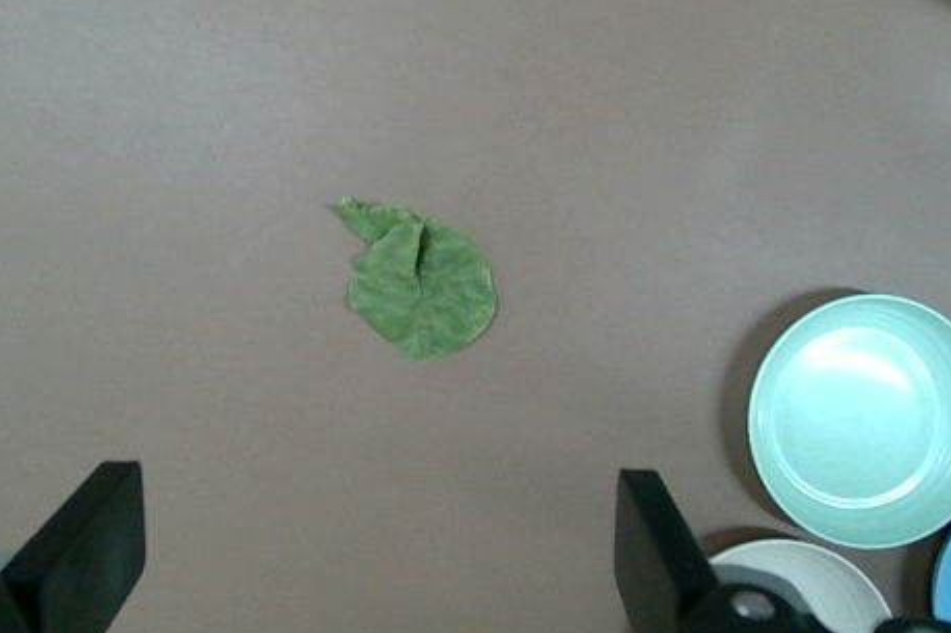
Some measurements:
[INFO] depth reading for the pale mint-green plate (inches): 25
[INFO] width across the leaf at [422, 287] (inches): 4
